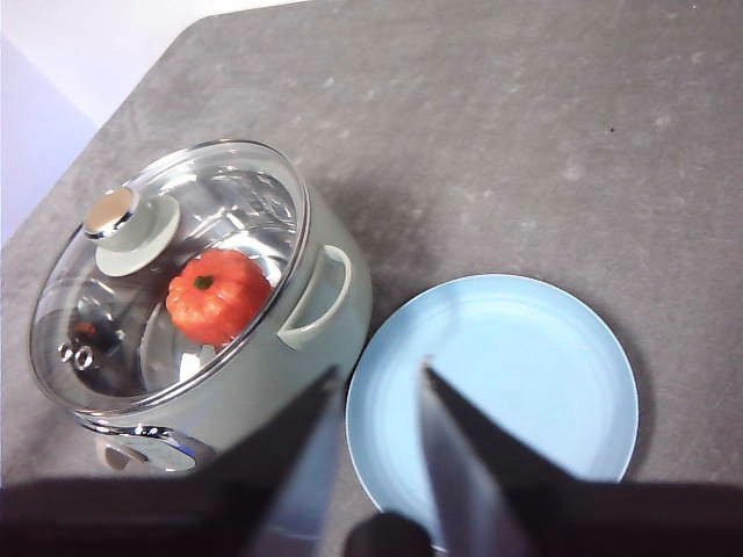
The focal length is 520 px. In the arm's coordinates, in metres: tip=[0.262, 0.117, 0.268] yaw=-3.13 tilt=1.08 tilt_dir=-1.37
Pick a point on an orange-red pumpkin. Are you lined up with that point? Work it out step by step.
Orange-red pumpkin: pixel (217, 296)
Spot straight below the gripper: below the image
Error right in the image: about -0.180 m
Error up in the image: about 0.174 m
Image right, in the arm's axes = (cos(yaw), sin(yaw)) = (cos(-3.13), sin(-3.13)) = (-1.000, -0.012)
Image up, in the arm's axes = (-sin(yaw), cos(yaw)) = (0.012, -1.000)
Move = error right * image right + error up * image up = -0.180 * (-1.000, -0.012) + 0.174 * (0.012, -1.000) = (0.182, -0.172) m
Goal = tip + move = (0.262, 0.117) + (0.182, -0.172) = (0.444, -0.055) m
Length of the move = sqrt(0.182^2 + (-0.172)^2) = 0.250 m
Lined up (within 0.02 m)? 0.250 >= 0.02, so no
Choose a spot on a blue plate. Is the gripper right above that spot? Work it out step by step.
Blue plate: pixel (493, 396)
Spot straight below the gripper: below the image
Error right in the image: about 0.005 m
Error up in the image: about 0.109 m
Image right, in the arm's axes = (cos(yaw), sin(yaw)) = (cos(-3.13), sin(-3.13)) = (-1.000, -0.012)
Image up, in the arm's axes = (-sin(yaw), cos(yaw)) = (0.012, -1.000)
Move = error right * image right + error up * image up = 0.005 * (-1.000, -0.012) + 0.109 * (0.012, -1.000) = (-0.004, -0.109) m
Goal = tip + move = (0.262, 0.117) + (-0.004, -0.109) = (0.258, 0.008) m
Length of the move = sqrt((-0.004)^2 + (-0.109)^2) = 0.109 m
Lined up (within 0.02 m)? 0.109 >= 0.02, so no
